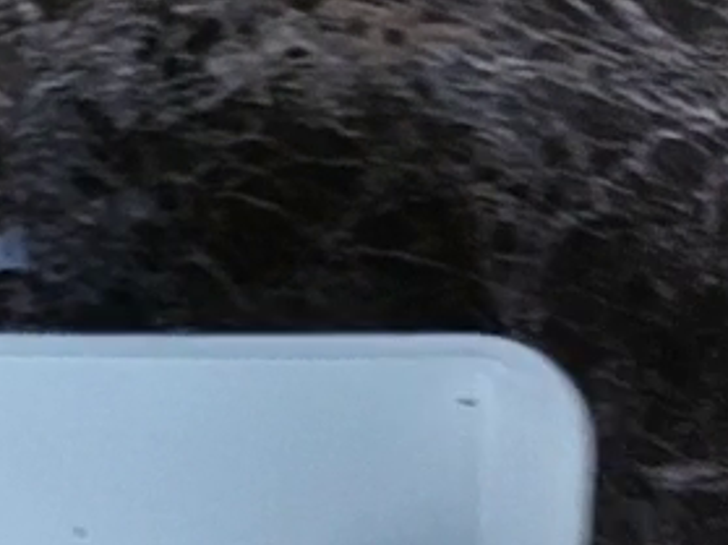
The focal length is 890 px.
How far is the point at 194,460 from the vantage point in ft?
0.353

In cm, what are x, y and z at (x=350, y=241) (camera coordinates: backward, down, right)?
(-10.9, -0.4, -0.2)

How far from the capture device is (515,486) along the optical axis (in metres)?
0.108

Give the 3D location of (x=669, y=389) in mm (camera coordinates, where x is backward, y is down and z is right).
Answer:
(-109, 15, 39)

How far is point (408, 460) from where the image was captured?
108mm

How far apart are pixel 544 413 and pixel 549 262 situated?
0.019 meters

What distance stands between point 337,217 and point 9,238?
4.3 cm

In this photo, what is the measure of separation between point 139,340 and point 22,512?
0.091ft

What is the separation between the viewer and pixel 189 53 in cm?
11.0

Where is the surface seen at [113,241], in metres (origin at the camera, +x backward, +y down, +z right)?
(-0.109, -0.004, -0.031)

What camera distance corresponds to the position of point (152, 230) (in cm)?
11.0

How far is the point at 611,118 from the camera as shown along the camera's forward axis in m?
0.110

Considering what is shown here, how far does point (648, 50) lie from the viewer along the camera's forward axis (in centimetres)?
11.0

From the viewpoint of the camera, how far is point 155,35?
0.110 metres

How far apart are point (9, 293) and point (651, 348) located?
8.2cm

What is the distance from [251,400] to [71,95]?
4.5cm

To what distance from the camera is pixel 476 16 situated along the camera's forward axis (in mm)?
110

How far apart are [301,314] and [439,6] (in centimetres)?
4.3
